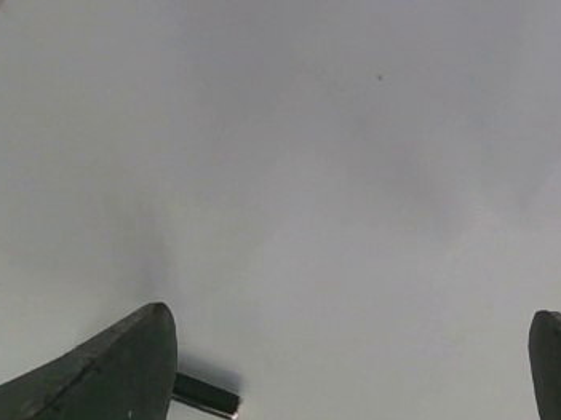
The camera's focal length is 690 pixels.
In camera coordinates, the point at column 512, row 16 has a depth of 15.6 cm.
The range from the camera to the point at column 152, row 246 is 15.7 cm.
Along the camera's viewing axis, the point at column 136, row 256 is 15.7 cm out.
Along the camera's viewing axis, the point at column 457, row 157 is 16.0 cm out.
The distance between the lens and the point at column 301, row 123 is 15.6 cm.
